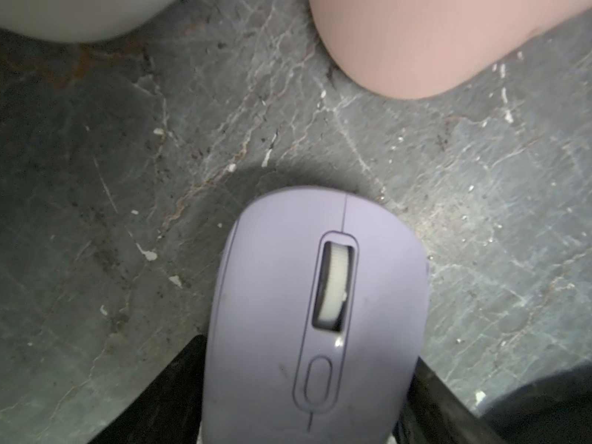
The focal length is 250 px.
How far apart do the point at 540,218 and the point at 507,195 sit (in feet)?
0.05

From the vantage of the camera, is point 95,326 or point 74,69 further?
point 95,326

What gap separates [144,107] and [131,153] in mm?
15

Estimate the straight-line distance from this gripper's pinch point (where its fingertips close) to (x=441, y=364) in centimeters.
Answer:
5.8

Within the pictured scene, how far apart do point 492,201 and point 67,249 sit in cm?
15.0

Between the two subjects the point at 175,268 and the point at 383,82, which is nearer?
the point at 383,82

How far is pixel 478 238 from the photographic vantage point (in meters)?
0.09

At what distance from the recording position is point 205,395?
66 millimetres

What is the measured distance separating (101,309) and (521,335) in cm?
16.0

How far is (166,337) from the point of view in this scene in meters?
0.10

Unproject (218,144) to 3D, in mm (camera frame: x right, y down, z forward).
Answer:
(-25, -24, 81)

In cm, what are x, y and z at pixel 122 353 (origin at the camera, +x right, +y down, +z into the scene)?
(-6.7, 4.8, 9.8)

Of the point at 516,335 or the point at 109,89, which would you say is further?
the point at 516,335

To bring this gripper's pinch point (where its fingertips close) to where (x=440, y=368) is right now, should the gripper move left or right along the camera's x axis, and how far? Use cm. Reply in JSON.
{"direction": "right", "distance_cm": 5.7}

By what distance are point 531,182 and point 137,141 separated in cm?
13.3

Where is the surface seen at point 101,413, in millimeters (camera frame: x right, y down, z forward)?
(-79, 73, 105)

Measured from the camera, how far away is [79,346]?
3.84 inches

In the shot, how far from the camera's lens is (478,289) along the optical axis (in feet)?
0.31

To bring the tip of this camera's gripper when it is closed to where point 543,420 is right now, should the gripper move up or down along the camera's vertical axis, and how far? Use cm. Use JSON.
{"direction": "down", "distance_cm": 2.5}

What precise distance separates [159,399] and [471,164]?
0.11 meters

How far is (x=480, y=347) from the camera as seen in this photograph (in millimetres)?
99

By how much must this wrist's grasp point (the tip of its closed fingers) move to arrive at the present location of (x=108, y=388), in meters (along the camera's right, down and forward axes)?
(-0.075, 0.015, 0.005)

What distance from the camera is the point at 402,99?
7.8cm

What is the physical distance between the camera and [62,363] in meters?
0.10

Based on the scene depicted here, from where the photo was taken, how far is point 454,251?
0.295ft
